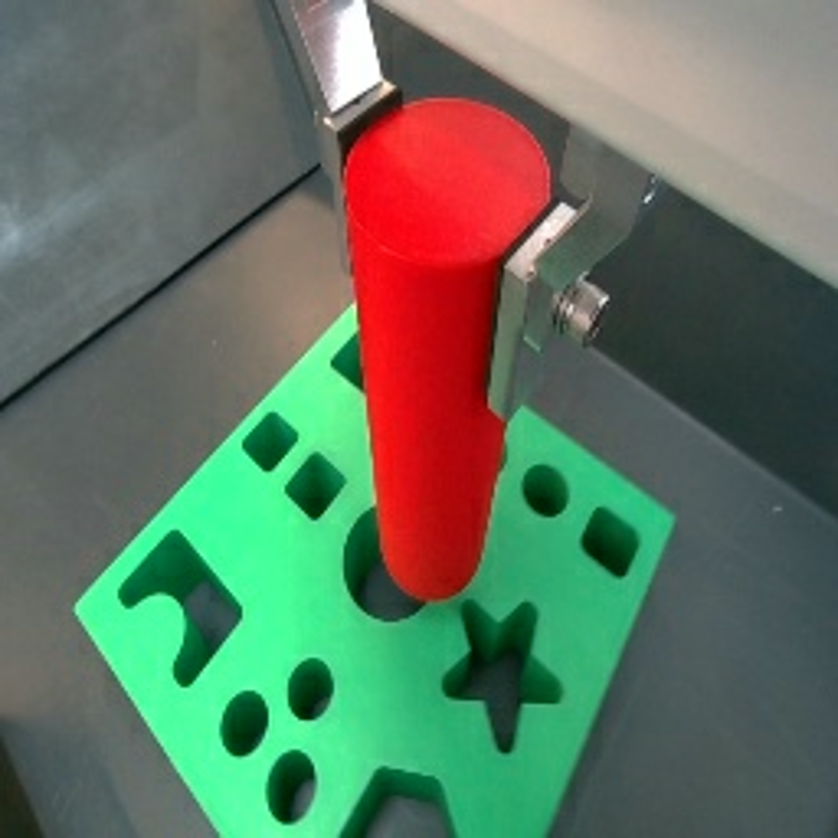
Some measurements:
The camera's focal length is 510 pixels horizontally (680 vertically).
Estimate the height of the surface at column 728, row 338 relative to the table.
0.054 m.

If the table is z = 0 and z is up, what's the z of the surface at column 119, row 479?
0.000 m.

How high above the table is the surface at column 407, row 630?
0.049 m.

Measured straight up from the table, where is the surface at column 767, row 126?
0.264 m.

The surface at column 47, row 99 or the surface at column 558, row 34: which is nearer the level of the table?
The surface at column 47, row 99.

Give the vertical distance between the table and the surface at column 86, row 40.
0.109 m.

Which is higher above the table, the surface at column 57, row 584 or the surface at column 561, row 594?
The surface at column 561, row 594.

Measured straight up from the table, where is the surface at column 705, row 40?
0.268 m.

